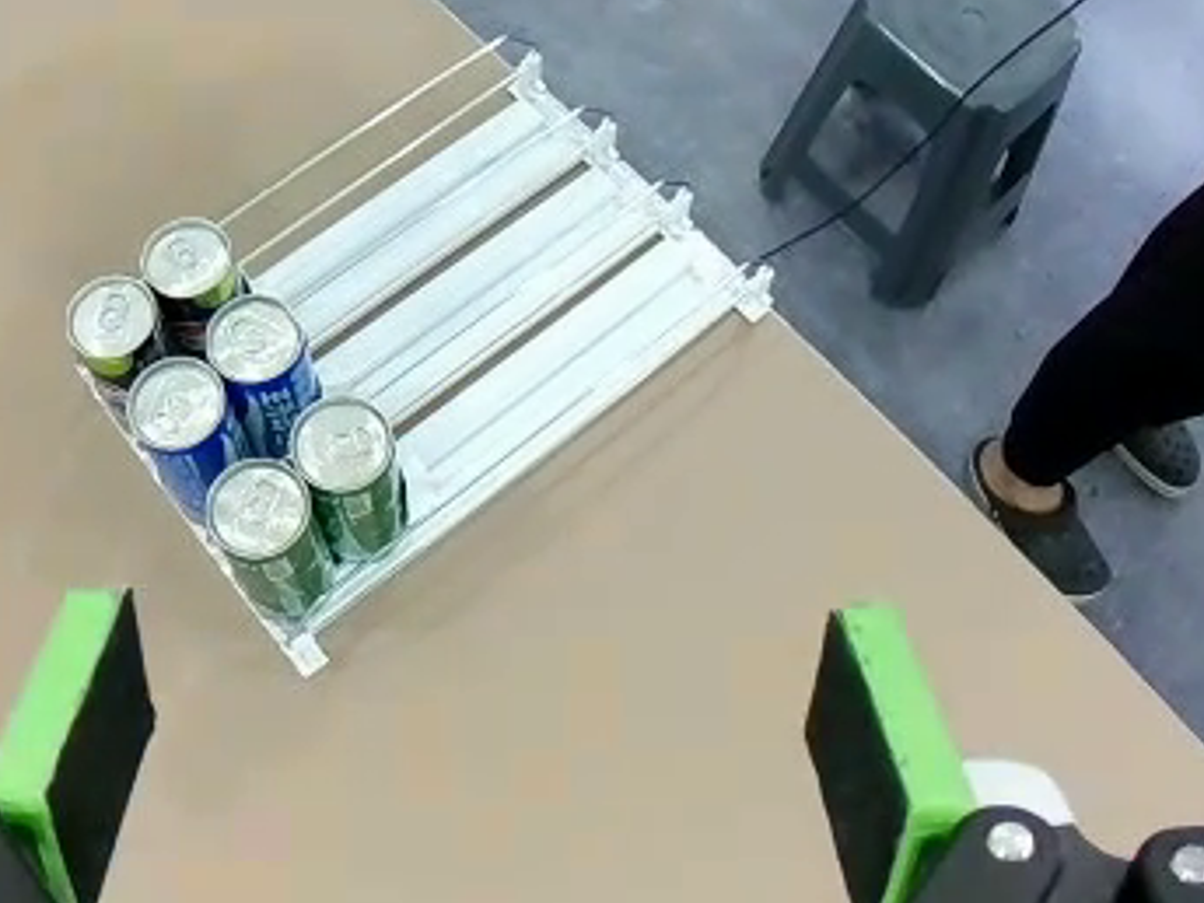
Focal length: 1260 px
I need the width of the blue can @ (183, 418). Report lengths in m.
0.047 metres
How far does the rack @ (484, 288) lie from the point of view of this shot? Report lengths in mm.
818 millimetres
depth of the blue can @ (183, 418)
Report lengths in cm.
62.7 centimetres
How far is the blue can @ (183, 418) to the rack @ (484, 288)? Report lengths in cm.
25.6 centimetres
